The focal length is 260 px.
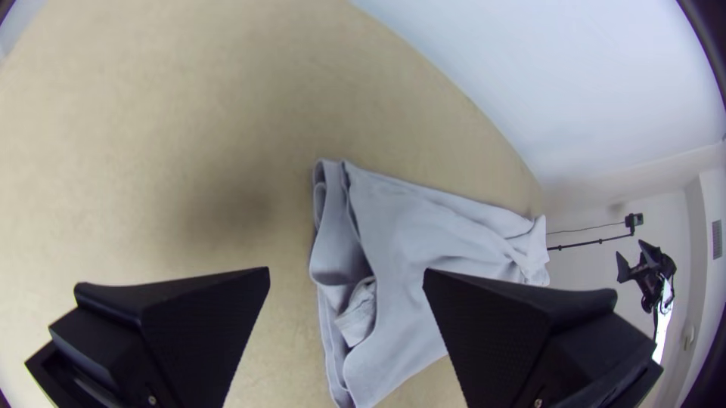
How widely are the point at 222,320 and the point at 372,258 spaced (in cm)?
13.0

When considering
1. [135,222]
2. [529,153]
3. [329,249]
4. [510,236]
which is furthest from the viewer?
[529,153]

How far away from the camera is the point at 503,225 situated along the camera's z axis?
367 mm

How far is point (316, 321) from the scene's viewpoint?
164mm

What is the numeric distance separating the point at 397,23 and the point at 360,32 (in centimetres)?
9.9

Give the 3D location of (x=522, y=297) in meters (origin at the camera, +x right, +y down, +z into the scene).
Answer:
(0.044, 0.022, 0.051)

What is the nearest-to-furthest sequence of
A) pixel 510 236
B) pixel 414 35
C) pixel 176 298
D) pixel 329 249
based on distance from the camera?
1. pixel 176 298
2. pixel 329 249
3. pixel 414 35
4. pixel 510 236

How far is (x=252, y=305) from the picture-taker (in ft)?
0.292

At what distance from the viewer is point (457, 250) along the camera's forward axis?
0.252m

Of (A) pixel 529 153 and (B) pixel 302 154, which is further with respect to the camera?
(A) pixel 529 153

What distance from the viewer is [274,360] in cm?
14.1

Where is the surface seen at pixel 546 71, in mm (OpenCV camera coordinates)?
(366, -250, 324)

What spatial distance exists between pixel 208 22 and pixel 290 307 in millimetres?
214

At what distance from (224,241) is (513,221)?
44.2 centimetres

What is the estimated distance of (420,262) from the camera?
217mm

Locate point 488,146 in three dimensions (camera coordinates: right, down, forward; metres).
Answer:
(0.261, -0.111, 0.421)

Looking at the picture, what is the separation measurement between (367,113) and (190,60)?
0.155 meters

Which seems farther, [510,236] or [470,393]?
[510,236]

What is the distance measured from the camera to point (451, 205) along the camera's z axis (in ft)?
0.894

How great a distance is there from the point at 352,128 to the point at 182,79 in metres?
0.138

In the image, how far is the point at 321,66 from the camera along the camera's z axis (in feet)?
0.655

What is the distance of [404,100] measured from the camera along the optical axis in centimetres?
26.6

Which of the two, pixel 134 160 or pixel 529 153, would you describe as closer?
pixel 134 160
